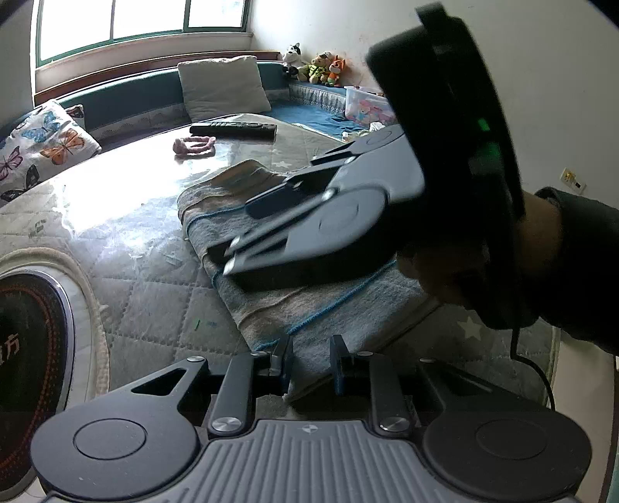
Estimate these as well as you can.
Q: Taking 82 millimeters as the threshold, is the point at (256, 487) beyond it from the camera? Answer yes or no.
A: No.
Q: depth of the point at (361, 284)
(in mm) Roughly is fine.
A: Roughly 209 millimeters.
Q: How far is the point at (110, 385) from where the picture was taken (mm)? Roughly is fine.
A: Roughly 144 millimeters.
